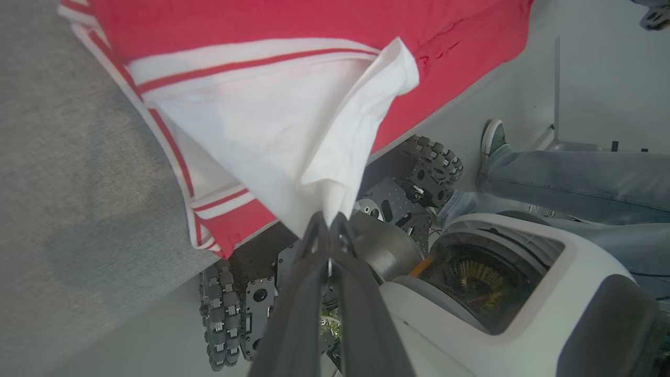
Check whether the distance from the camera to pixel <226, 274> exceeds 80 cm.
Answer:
Nope.
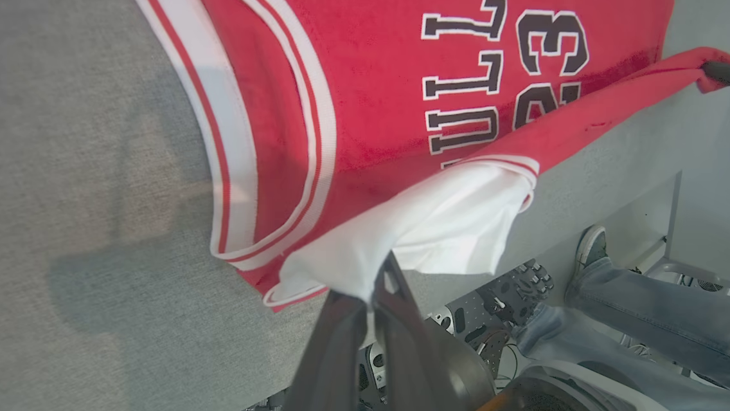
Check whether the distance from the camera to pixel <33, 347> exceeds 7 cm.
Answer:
Yep.
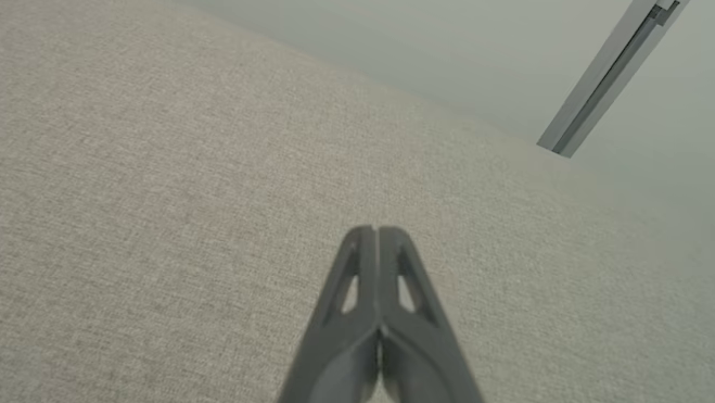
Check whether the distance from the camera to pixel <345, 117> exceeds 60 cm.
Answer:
Nope.
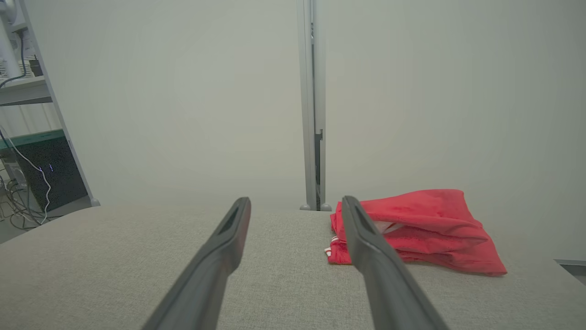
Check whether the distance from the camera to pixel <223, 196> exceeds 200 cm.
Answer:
Nope.
